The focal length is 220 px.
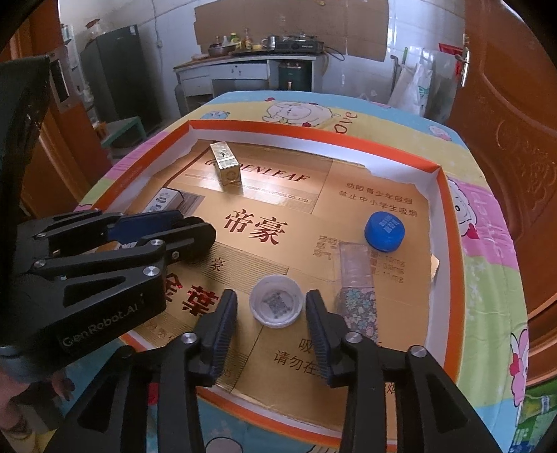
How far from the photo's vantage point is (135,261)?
0.265 feet

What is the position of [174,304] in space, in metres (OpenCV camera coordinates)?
(-0.069, 0.051, 0.129)

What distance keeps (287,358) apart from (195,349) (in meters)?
0.059

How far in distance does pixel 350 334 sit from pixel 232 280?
0.086 m

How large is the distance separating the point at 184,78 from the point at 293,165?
1956 mm

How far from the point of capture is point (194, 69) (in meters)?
1.388

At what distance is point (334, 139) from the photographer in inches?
7.96

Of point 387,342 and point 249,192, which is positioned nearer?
point 387,342

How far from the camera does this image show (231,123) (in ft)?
0.759

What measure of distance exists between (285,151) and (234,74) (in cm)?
161.3

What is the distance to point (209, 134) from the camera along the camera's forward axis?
0.827 feet

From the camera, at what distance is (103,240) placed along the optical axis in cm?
11.2

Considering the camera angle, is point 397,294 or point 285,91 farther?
point 285,91

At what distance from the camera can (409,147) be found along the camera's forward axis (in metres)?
0.254

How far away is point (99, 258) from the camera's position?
7.0 cm

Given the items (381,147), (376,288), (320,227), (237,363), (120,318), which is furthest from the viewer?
(381,147)

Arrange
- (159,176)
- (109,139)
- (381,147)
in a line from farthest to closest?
(109,139), (159,176), (381,147)

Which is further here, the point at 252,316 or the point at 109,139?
the point at 109,139

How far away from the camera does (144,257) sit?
0.084 m

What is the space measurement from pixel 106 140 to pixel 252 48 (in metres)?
1.387

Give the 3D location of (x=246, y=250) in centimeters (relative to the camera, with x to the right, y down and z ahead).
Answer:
(-2.2, 1.7, 15.2)

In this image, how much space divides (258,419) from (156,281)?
0.235 ft

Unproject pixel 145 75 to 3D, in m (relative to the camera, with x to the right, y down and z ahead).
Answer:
(-1.548, -1.819, 1.801)
